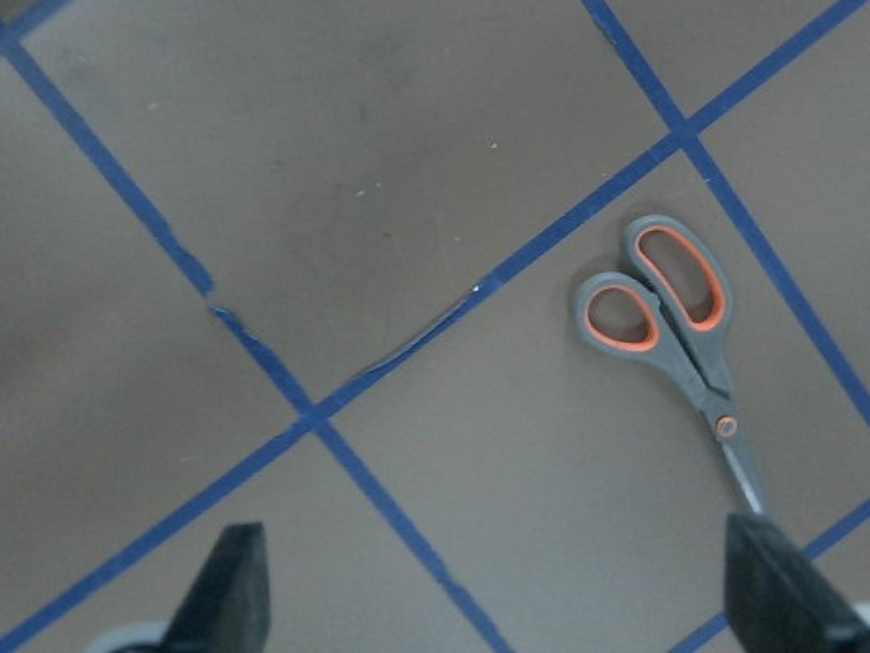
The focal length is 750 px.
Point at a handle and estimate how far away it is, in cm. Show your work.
Pixel: (703, 335)
Opposite edges: (669, 314), (727, 278)
Span in the image = √((727 − 669)² + (314 − 278)²) = 68 px
True span ≈ 3.6 cm
Distance = focal length × true span / span in the image = 750 × 3.6 / 68 = 39.7 cm
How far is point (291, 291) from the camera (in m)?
0.383
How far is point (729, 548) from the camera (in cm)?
14.4
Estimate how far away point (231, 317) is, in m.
0.383
